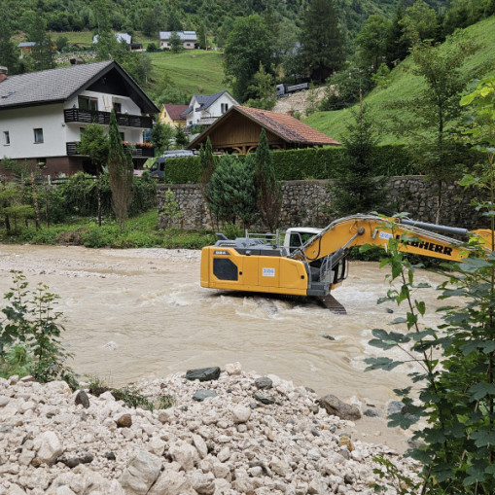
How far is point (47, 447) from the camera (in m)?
3.486
